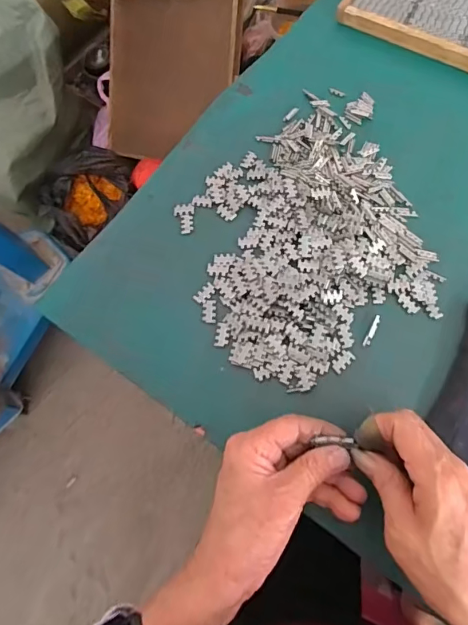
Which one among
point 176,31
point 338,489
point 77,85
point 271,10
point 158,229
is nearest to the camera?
point 338,489

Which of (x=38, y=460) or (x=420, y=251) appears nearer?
(x=420, y=251)

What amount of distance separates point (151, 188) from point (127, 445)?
2.500 ft

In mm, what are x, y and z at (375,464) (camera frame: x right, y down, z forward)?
(105, 103, 354)

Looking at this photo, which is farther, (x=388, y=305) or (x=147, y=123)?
(x=147, y=123)

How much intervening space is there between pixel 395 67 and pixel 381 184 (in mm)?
181

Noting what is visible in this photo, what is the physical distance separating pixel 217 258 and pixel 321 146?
0.171m

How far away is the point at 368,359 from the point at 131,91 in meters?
0.928

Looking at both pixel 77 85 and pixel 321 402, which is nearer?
pixel 321 402

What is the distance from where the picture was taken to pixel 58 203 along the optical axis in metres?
1.117

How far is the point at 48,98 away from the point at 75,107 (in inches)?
5.35

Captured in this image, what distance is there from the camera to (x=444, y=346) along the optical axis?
1.374ft

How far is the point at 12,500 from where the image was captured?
3.714ft

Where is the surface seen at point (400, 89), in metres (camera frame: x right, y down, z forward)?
(0.205, -0.276, 0.492)

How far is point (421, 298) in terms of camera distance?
1.394 ft

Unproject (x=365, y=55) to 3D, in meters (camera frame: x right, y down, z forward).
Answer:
(0.170, -0.332, 0.511)

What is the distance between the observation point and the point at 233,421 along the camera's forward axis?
431 mm

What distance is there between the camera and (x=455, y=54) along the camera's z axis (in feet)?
1.536

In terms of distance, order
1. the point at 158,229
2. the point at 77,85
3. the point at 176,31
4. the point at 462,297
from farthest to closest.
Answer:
the point at 77,85
the point at 176,31
the point at 158,229
the point at 462,297

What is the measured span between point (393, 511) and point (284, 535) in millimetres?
74

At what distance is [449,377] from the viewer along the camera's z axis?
16.19 inches

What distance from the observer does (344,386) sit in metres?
0.425

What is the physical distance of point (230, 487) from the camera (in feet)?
1.145
